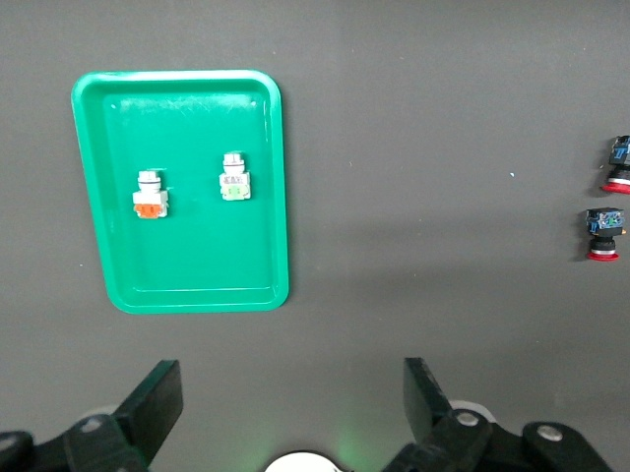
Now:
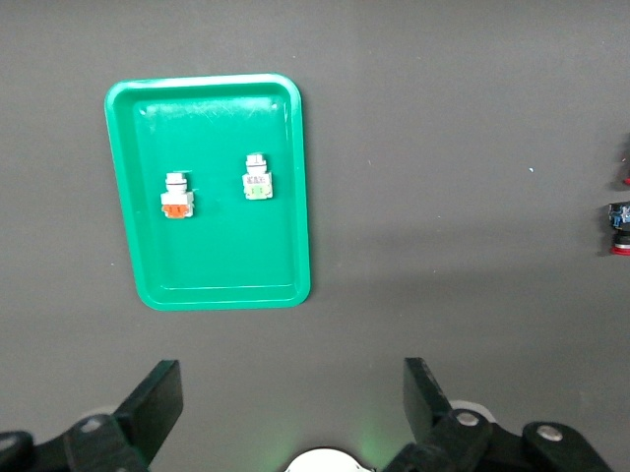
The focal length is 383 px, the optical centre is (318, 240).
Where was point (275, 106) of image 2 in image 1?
[254, 104]
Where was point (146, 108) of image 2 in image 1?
[117, 102]
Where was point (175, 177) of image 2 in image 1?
[148, 175]
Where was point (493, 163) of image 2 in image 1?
[475, 167]
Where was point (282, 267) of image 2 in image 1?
[259, 270]
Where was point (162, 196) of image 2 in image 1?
[135, 195]
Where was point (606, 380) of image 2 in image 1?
[579, 381]
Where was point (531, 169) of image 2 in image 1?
[511, 174]
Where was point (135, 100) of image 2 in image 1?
[105, 93]
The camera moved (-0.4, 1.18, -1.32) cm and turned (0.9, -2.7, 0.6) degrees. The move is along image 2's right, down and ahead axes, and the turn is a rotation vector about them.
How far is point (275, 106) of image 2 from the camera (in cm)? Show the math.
In image 1: (254, 104)
Lens distortion: small
With the camera's turn undone = (254, 104) rotated by (-0.9, 2.7, -0.6) degrees = (271, 112)
Parallax in y = 112 − 106 = 6 px, too small to triangulate
Depth by eye ≈ 52.8 cm
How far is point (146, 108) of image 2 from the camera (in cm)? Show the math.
In image 1: (117, 102)
Lens distortion: small
With the camera's turn undone = (117, 102) rotated by (-0.9, 2.7, -0.6) degrees = (139, 114)
Parallax in x = 139 − 146 = -7 px, too small to triangulate
Depth by eye ≈ 53.2 cm
